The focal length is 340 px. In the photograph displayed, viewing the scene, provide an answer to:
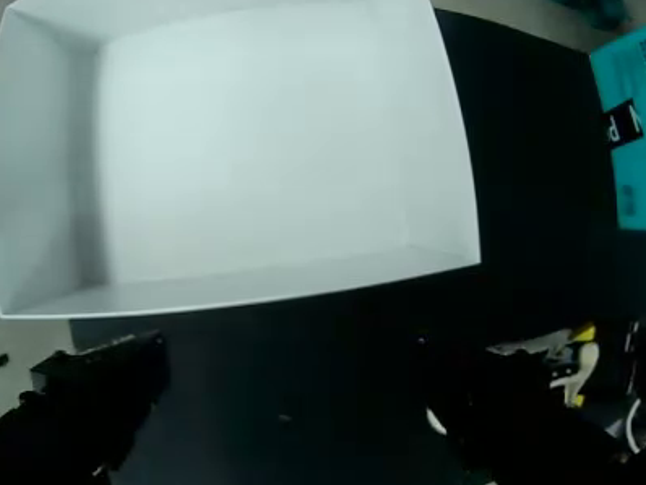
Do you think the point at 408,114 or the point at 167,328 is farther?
the point at 167,328

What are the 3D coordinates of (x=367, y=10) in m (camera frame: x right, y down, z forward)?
(0.058, -0.262, 0.325)

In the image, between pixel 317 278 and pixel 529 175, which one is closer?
pixel 317 278

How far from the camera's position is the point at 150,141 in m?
0.315

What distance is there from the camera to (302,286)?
0.245 metres

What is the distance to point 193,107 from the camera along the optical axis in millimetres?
317

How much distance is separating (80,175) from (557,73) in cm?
64.2

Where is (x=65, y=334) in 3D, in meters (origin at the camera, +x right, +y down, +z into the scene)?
(-0.365, 0.143, 0.381)

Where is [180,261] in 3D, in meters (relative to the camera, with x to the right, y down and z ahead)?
(-0.145, 0.021, 0.331)

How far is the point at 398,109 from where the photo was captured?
1.037 ft

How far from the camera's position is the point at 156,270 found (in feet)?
1.077

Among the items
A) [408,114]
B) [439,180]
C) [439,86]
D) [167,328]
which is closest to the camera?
[439,86]

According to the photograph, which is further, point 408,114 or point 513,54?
point 513,54

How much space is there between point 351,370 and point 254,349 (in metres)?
0.109

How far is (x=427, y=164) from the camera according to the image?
0.907ft

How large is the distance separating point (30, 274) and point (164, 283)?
0.455 ft

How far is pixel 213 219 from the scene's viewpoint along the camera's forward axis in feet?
1.084

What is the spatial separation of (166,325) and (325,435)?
22.6 centimetres

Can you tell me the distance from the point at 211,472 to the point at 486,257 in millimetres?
434

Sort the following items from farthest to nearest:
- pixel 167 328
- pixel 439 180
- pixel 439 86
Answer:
pixel 167 328 > pixel 439 180 > pixel 439 86

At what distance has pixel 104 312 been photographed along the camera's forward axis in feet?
0.702

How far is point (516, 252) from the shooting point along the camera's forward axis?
37.6 centimetres

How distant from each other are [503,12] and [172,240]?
21.20 inches
